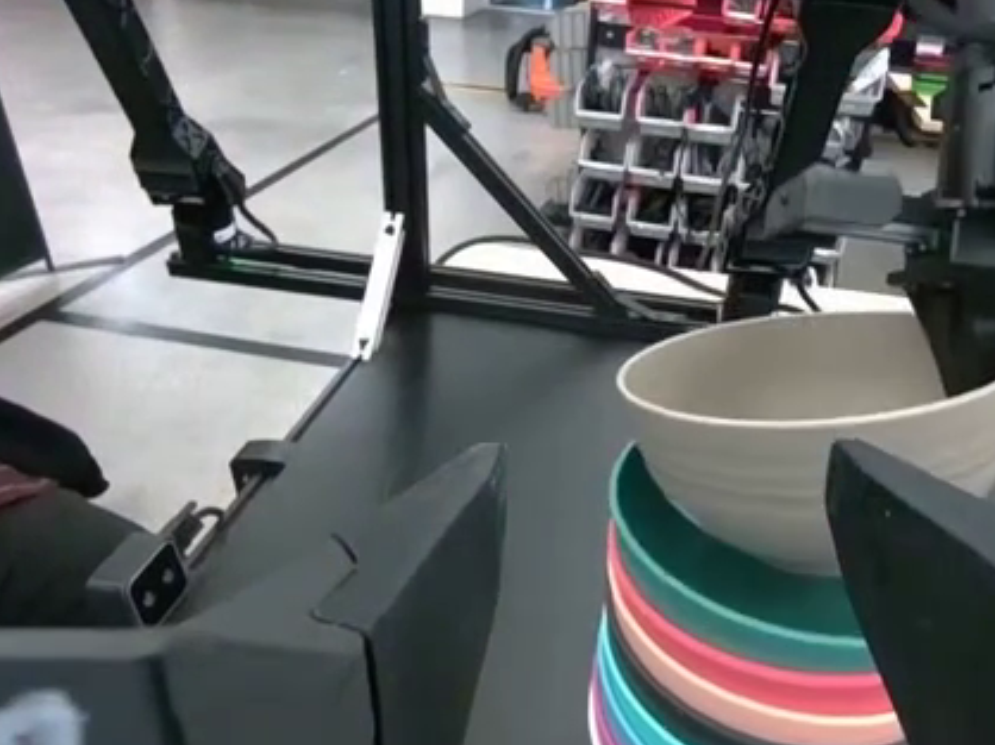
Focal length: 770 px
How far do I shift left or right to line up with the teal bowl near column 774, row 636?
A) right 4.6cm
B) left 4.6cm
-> A
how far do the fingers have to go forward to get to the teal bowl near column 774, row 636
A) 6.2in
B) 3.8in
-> B
